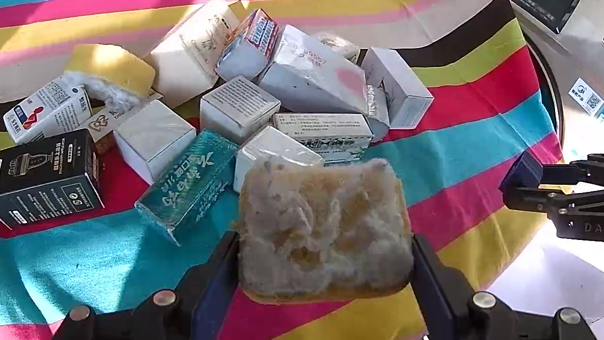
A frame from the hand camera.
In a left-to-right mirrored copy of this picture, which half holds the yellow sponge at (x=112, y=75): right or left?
right

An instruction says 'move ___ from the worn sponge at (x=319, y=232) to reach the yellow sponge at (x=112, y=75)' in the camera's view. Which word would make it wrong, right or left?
right

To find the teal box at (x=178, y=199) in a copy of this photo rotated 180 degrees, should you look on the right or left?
right

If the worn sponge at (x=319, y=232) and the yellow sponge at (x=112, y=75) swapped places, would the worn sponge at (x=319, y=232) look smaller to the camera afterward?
yes

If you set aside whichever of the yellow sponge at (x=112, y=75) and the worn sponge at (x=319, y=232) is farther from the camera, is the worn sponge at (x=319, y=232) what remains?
yes

